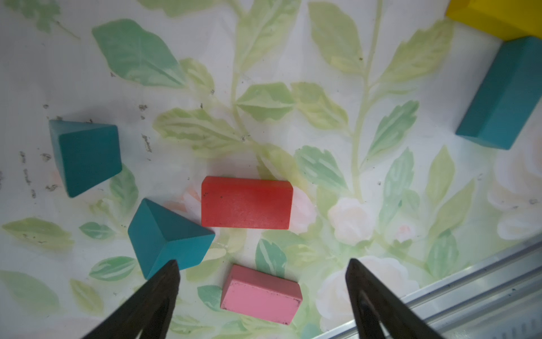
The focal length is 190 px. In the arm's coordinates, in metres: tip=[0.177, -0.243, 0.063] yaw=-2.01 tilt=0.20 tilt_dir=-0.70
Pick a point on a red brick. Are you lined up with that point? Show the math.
Red brick: pixel (246, 202)
Going straight down, the gripper lands at: (262, 224)
Offset right in the picture ≈ -0.011 m
Offset up in the picture ≈ 0.017 m
Picture right, in the arm's axes = (cos(yaw), sin(yaw)) = (cos(-2.01), sin(-2.01)) = (-0.425, -0.905)
Picture up, in the arm's axes = (-sin(yaw), cos(yaw)) = (0.905, -0.425)
Move = offset right × picture right + offset up × picture up = -0.011 × (-0.425, -0.905) + 0.017 × (0.905, -0.425) = (0.020, 0.003) m
Goal = tip + move = (0.177, -0.243) + (0.020, 0.003) = (0.197, -0.240) m
Distance to move = √(0.020² + 0.003²) = 0.02022 m
Lined up (within 0.02 m)? 0.02022 ≥ 0.02, so no
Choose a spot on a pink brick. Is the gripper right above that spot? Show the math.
Pink brick: pixel (260, 295)
Going straight down, the gripper lands at: (262, 224)
Offset right in the picture ≈ -0.002 m
Offset up in the picture ≈ -0.055 m
Picture right, in the arm's axes = (cos(yaw), sin(yaw)) = (cos(-2.01), sin(-2.01)) = (-0.425, -0.905)
Picture up, in the arm's axes = (-sin(yaw), cos(yaw)) = (0.905, -0.425)
Move = offset right × picture right + offset up × picture up = -0.002 × (-0.425, -0.905) + (-0.055) × (0.905, -0.425) = (-0.049, 0.025) m
Goal = tip + move = (0.177, -0.243) + (-0.049, 0.025) = (0.128, -0.218) m
Distance to move = √((-0.049)² + 0.025²) = 0.055 m
Lined up (within 0.02 m)? 0.055 ≥ 0.02, so no
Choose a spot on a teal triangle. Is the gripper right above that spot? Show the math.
Teal triangle: pixel (169, 238)
Going straight down, the gripper lands at: (262, 224)
Offset right in the picture ≈ -0.059 m
Offset up in the picture ≈ 0.001 m
Picture right, in the arm's axes = (cos(yaw), sin(yaw)) = (cos(-2.01), sin(-2.01)) = (-0.425, -0.905)
Picture up, in the arm's axes = (-sin(yaw), cos(yaw)) = (0.905, -0.425)
Move = offset right × picture right + offset up × picture up = -0.059 × (-0.425, -0.905) + 0.001 × (0.905, -0.425) = (0.026, 0.053) m
Goal = tip + move = (0.177, -0.243) + (0.026, 0.053) = (0.203, -0.190) m
Distance to move = √(0.026² + 0.053²) = 0.059 m
Lined up (within 0.02 m)? 0.059 ≥ 0.02, so no
